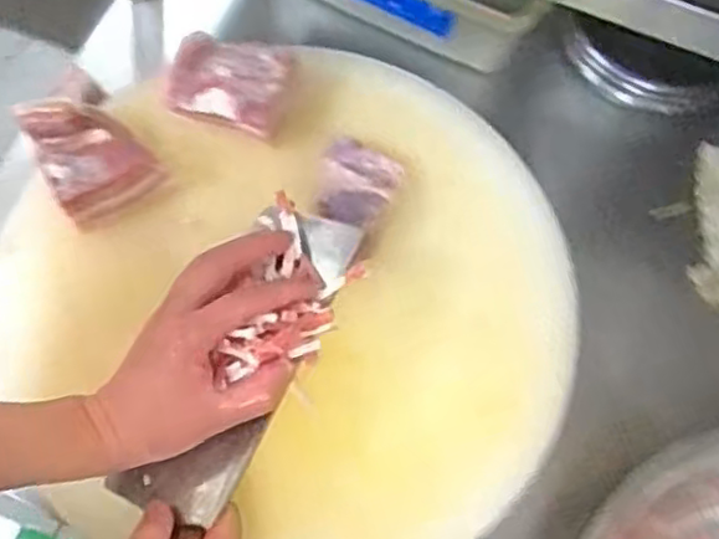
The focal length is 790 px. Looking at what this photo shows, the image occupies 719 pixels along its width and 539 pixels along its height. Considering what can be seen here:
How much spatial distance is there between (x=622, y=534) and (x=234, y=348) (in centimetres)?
32.9

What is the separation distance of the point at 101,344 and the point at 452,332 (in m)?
0.295

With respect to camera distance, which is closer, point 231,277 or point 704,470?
point 231,277

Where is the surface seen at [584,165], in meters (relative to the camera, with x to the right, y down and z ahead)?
(0.249, -0.115, 0.885)

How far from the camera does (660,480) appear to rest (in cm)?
59.7

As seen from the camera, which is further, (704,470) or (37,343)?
(37,343)

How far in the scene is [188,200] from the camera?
25.76 inches

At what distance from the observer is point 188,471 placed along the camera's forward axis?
1.683 ft

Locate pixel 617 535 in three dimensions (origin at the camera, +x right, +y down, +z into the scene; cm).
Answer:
(19.0, 19.6, 60.5)

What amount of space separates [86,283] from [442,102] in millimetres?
336

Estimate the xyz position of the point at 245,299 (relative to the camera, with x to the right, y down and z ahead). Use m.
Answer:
(-0.073, 0.019, 0.506)

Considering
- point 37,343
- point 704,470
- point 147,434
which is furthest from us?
point 37,343

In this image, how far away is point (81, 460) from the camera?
1.547 ft

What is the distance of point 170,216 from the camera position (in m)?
0.649

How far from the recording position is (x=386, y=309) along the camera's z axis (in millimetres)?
647

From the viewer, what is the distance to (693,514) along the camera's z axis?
0.618 meters

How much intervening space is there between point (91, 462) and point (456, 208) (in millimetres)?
342

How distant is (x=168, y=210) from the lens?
0.649 m

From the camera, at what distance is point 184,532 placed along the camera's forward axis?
475 millimetres

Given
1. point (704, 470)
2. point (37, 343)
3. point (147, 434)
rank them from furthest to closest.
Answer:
1. point (37, 343)
2. point (704, 470)
3. point (147, 434)

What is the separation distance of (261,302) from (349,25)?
405 millimetres

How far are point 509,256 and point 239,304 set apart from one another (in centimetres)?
24.4

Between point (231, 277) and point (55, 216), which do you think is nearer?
point (231, 277)
